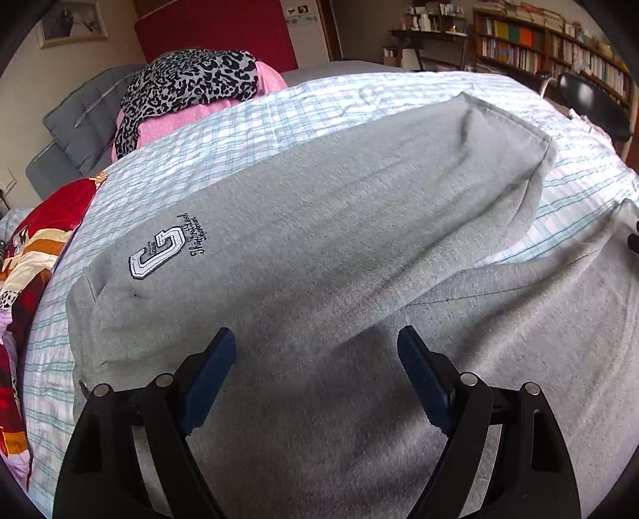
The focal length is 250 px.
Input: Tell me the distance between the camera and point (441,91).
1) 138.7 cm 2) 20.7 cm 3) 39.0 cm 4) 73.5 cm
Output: 3
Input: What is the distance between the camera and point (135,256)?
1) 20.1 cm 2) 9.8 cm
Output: 1
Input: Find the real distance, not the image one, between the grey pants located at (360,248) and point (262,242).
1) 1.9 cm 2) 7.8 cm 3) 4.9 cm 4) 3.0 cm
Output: 2
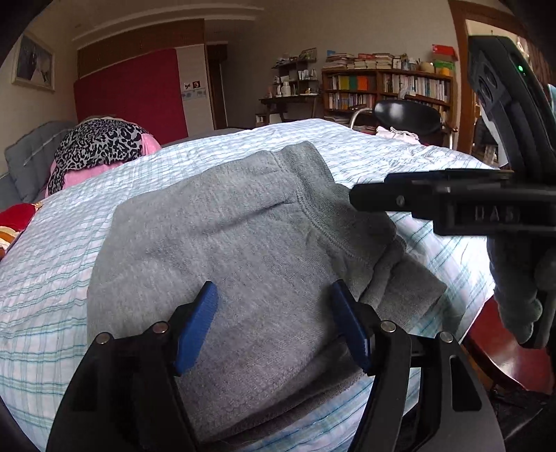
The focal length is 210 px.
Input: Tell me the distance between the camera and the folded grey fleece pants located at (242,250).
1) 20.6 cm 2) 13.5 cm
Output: 2
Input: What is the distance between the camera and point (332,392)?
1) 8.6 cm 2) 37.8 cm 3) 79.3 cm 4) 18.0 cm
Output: 1
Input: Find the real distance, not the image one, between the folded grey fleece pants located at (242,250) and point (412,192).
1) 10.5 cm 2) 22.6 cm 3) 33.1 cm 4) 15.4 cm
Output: 1
